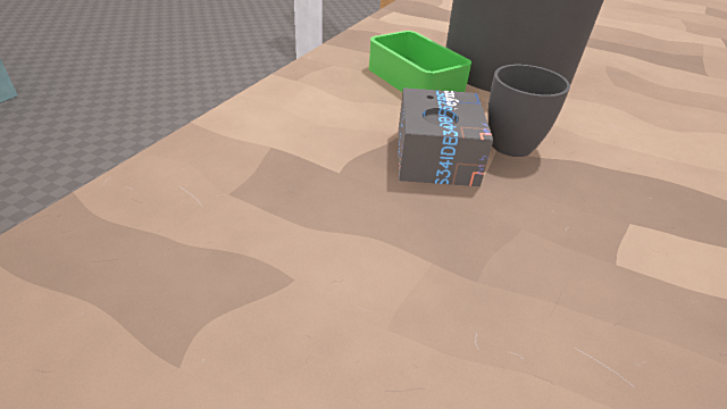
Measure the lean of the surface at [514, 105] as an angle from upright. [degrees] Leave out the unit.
2
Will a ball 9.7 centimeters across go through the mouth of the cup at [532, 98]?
Nope.
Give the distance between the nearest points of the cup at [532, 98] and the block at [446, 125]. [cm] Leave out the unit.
0.7
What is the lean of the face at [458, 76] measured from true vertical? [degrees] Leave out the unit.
0
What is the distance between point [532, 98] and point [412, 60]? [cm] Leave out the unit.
17.9
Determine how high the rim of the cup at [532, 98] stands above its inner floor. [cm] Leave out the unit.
4.8
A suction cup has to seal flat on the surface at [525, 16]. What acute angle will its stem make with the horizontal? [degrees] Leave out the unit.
1
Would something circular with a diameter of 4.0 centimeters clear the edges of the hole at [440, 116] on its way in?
Nope.
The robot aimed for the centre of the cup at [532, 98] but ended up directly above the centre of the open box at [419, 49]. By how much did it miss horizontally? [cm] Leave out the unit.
12.2
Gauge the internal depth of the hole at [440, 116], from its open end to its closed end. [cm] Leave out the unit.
0.4
